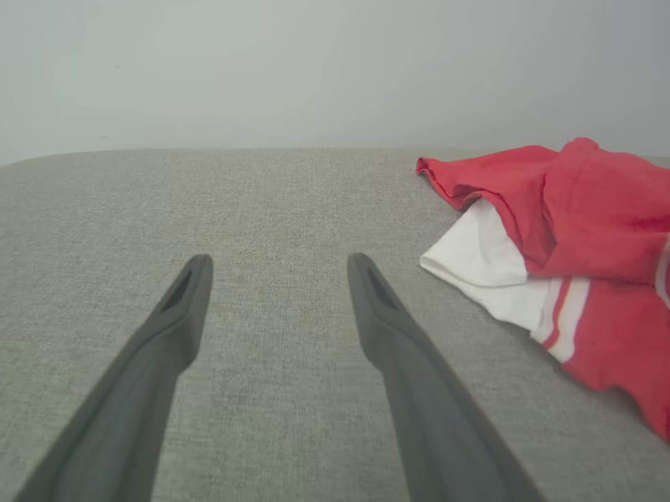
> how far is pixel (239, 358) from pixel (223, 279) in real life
About 5.4 cm.
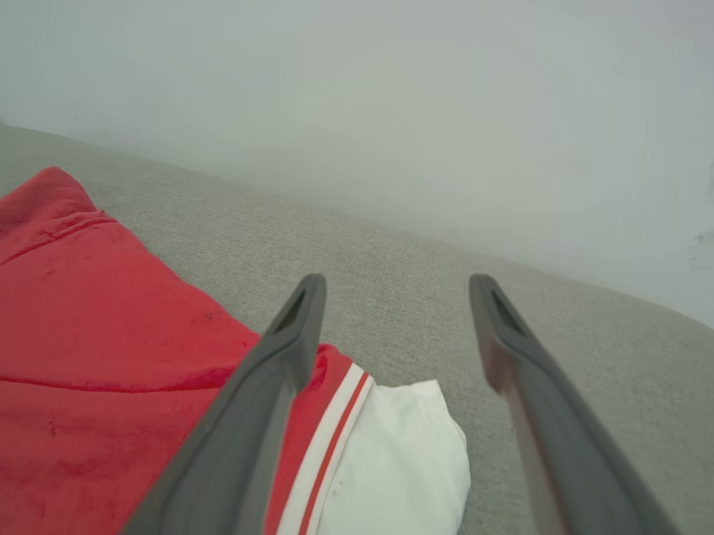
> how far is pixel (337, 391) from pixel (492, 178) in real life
About 41.8 cm.
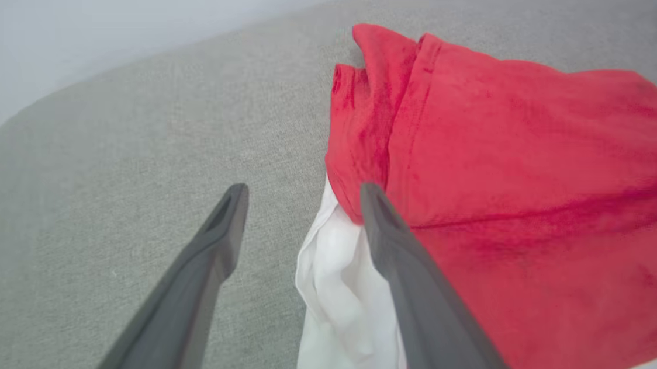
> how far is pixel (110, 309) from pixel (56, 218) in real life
About 10.4 cm.
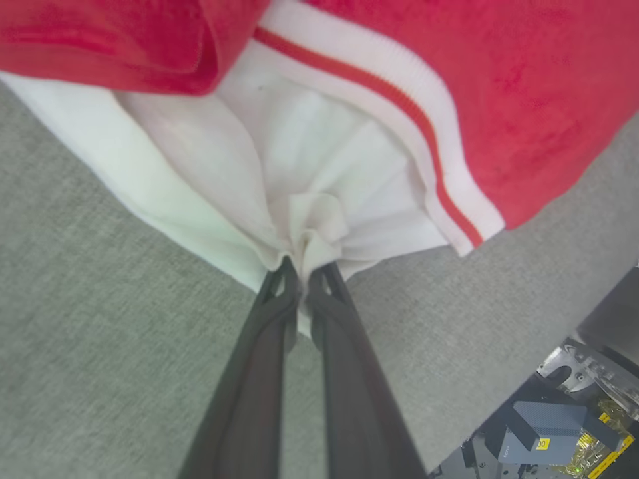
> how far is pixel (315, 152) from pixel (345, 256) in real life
About 3.3 cm.
